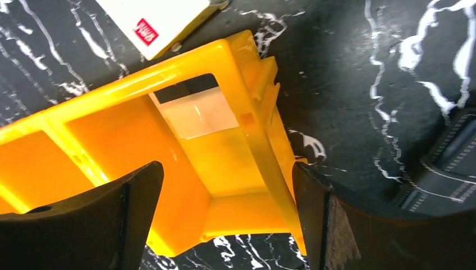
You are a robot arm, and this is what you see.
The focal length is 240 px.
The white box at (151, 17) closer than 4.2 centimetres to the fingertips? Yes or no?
No.
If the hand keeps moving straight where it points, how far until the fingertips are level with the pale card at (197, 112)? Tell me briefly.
Something like 5.9 centimetres.
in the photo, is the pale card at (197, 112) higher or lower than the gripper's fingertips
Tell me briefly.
The pale card at (197, 112) is higher in the photo.
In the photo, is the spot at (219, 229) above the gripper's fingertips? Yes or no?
No.
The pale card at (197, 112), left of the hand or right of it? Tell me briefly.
Left, judging by the image.
